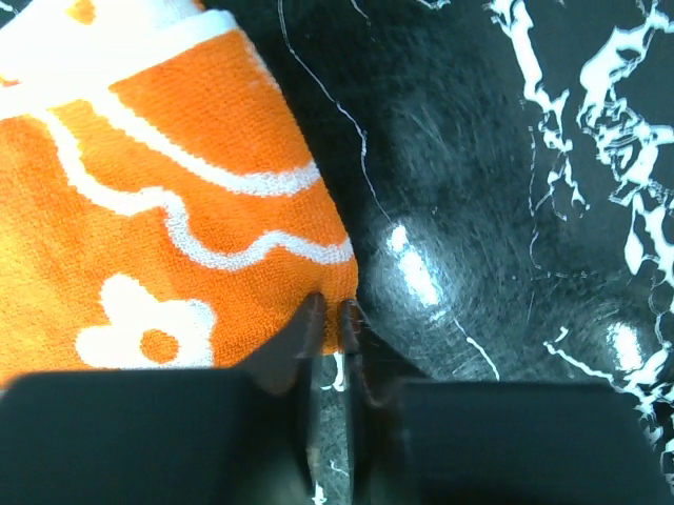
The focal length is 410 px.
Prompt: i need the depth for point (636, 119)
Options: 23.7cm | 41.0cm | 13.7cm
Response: 13.7cm

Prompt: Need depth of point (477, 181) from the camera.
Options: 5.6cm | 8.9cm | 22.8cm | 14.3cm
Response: 14.3cm

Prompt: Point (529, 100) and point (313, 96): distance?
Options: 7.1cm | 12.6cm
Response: 7.1cm

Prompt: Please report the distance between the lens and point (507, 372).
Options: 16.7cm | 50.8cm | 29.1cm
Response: 16.7cm

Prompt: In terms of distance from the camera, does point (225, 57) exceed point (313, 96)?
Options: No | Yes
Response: No

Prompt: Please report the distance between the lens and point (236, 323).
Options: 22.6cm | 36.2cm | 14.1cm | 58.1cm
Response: 14.1cm

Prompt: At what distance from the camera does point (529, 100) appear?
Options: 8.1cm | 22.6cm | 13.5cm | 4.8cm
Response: 13.5cm

